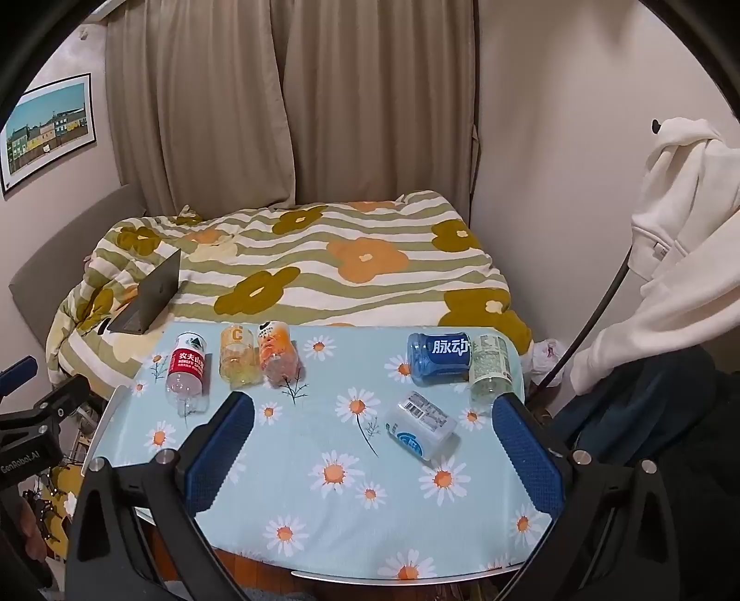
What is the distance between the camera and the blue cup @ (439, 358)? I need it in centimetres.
38.4 centimetres.
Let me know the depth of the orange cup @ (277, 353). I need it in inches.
Close to 15.3 inches.
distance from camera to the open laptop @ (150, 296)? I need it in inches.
29.6 inches.
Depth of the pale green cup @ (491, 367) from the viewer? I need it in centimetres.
I'd say 35.5 centimetres.
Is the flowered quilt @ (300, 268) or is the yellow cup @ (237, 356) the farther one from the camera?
The flowered quilt is more distant.
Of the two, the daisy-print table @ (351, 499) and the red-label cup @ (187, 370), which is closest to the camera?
That's the daisy-print table.
